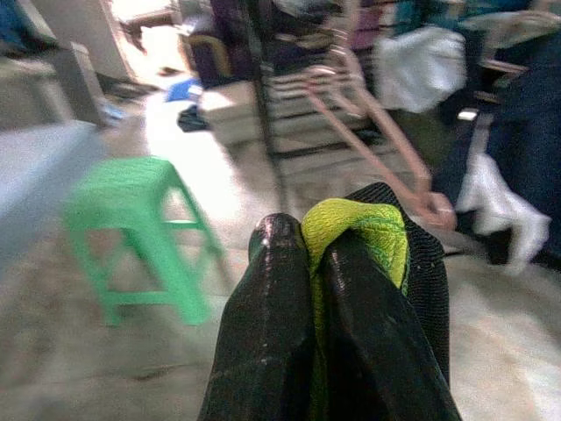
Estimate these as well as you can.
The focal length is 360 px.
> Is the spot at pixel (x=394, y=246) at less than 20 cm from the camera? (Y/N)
Y
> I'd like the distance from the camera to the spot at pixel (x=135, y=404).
I'd estimate 83.6 cm.
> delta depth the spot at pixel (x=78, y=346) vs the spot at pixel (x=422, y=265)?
I'd say 86.6 cm.
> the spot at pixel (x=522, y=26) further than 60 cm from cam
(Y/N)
N
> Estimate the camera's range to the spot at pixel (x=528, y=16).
Around 36.9 cm.
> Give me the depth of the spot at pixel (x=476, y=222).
Its depth is about 42.6 cm.
